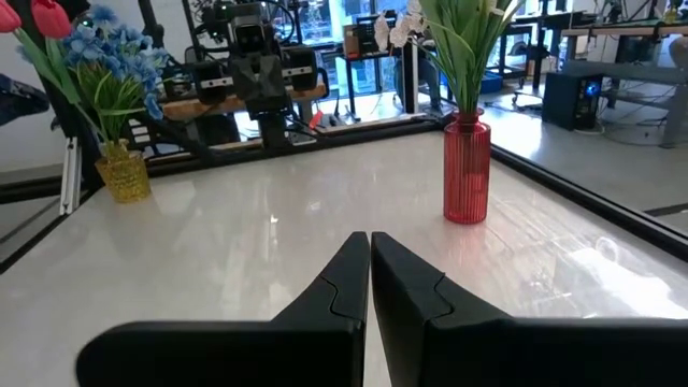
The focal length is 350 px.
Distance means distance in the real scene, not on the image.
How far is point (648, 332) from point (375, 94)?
487.2cm

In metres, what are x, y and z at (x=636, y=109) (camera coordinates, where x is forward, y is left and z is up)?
(3.345, -2.865, 0.780)

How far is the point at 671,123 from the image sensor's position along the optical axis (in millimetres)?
2783

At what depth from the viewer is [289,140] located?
74.3 cm

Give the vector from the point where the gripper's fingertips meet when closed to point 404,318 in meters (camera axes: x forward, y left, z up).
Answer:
(-0.037, -0.002, -0.008)

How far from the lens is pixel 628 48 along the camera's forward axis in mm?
3222

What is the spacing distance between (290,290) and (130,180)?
1.368 feet

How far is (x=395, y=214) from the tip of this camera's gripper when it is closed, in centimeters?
35.9

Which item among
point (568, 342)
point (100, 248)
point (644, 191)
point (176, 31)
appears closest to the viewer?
point (568, 342)

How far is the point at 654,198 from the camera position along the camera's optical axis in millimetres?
2045

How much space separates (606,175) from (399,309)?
2.94 metres

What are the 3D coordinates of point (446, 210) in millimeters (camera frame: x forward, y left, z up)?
(432, -130, -25)

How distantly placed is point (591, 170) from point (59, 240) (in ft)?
9.73

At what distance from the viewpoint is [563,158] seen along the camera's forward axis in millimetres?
2727

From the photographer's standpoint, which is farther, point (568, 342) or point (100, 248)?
point (100, 248)

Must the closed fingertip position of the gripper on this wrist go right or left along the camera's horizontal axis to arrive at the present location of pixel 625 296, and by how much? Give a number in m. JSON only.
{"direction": "right", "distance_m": 0.227}

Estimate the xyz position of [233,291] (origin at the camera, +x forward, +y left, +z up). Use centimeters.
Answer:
(35.3, 11.0, -10.4)

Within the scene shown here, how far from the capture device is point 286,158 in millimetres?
727

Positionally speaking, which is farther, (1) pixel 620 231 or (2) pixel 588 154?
(2) pixel 588 154

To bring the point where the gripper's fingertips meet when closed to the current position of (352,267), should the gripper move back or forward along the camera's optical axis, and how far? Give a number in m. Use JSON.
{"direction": "back", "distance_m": 0.030}

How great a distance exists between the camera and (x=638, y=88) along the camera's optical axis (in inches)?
126.97

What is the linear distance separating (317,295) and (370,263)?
0.02m

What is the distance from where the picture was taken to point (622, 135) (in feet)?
9.91

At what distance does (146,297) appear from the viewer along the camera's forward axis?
1.179 ft

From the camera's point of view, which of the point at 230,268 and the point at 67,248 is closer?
the point at 230,268

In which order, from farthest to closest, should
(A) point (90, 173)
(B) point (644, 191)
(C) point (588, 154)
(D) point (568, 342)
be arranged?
1. (C) point (588, 154)
2. (B) point (644, 191)
3. (A) point (90, 173)
4. (D) point (568, 342)

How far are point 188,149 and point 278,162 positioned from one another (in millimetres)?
182
